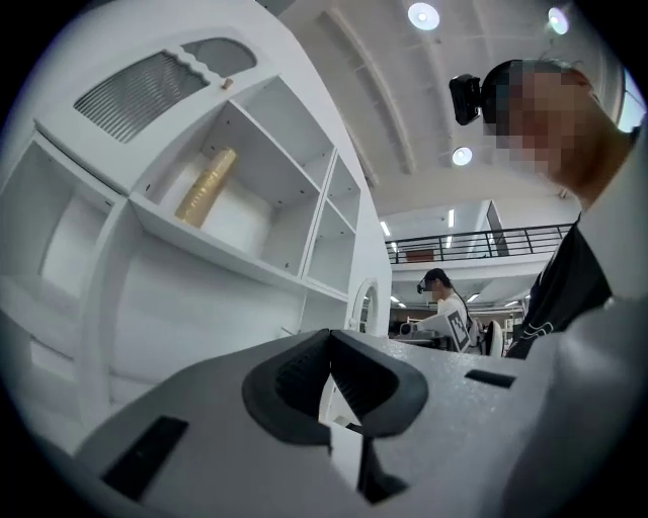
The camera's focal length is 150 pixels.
**Could you estimate how far the spot at column 374, row 150 is from the camera? In centimetres, please.**
412 centimetres

**Find the depth of the spot at column 368, row 166. In centimetres, please.**
470 centimetres

**From the camera, how far is the spot at column 353, row 227? In centimetres, please.**
74 centimetres

